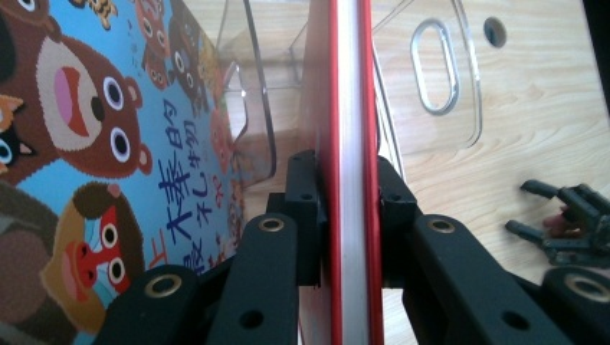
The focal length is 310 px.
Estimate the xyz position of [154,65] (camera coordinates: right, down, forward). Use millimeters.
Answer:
(-73, -52, 150)

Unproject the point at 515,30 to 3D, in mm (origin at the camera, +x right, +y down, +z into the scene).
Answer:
(337, -226, 494)

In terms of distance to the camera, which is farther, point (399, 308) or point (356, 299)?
point (399, 308)

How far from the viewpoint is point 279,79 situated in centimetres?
33.6

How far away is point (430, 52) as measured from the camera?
1.398ft

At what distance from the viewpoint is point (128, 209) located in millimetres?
108

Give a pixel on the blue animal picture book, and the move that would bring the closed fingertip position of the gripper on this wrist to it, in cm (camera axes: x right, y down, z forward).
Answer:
(92, 144), offset (-7.4, -1.0, -1.7)

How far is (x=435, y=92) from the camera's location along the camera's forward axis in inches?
16.20

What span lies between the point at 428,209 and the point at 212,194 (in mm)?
286

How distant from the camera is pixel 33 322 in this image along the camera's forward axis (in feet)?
0.215

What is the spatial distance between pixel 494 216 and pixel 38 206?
0.490 m

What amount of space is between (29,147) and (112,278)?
0.143 ft

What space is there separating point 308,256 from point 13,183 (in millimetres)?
69

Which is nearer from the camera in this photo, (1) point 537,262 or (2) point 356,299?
(2) point 356,299

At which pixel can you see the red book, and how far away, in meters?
(351,144), 0.082 meters

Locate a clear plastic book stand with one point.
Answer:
(445, 79)

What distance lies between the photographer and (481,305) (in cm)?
5.1

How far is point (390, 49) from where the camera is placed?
31.8 cm

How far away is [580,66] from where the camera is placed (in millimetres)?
548
